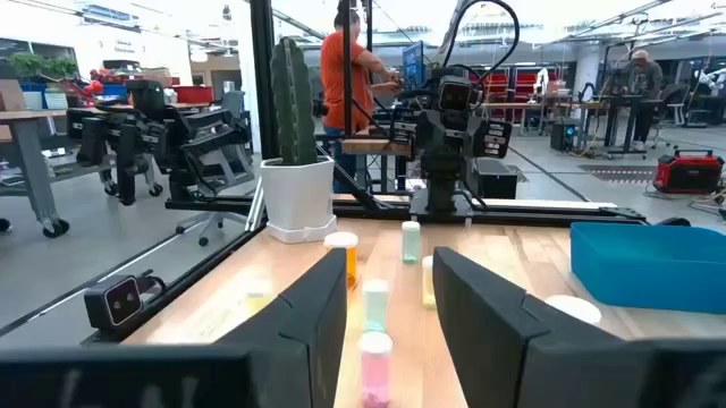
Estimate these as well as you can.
* **EE vertical move in image to aim at the white cap near (374, 343):** down
* **depth reading for the white cap near (374, 343):** 11.7 inches
